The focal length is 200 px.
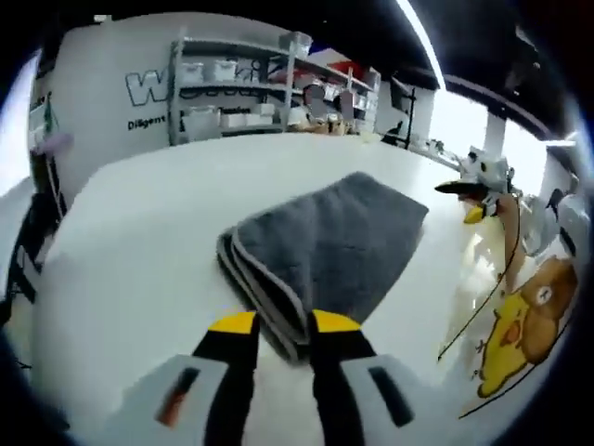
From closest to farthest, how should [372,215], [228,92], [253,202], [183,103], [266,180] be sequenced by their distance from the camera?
[372,215] < [253,202] < [266,180] < [183,103] < [228,92]

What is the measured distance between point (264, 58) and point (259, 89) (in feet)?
1.85

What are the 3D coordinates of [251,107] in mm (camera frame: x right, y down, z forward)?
(-637, -1799, 2614)

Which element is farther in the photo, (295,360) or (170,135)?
(170,135)

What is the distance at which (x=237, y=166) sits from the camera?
0.53 metres

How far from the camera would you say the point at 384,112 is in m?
4.48

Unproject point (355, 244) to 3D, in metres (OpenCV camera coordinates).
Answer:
(0.077, 0.027, 0.228)

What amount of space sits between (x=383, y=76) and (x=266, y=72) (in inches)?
154.67

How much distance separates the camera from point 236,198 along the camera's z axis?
1.180 ft

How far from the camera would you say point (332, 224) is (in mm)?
256

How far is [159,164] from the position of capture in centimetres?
55.6

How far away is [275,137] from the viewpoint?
1.06 m

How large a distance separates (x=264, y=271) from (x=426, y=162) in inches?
59.51

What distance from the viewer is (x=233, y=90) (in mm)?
2268

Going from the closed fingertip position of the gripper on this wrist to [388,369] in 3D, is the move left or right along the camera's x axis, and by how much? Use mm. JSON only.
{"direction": "right", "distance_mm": 40}

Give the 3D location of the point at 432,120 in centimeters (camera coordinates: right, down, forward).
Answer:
(394.1, -287.9, 384.9)

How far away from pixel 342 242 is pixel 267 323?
132 millimetres

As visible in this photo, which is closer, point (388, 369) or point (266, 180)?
point (388, 369)

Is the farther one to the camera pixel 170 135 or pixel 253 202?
pixel 170 135

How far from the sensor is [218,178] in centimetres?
44.2

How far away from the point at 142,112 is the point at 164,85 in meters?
0.45

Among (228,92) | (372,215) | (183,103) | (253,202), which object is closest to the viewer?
(372,215)

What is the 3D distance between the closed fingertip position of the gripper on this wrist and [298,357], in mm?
60

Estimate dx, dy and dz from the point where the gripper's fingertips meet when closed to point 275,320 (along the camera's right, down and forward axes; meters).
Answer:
(-0.011, 0.026, 0.016)

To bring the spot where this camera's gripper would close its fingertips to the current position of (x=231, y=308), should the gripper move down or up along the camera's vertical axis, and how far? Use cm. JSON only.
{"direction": "down", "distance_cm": 3.2}

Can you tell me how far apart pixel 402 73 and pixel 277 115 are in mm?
4574

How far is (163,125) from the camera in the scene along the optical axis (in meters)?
1.87
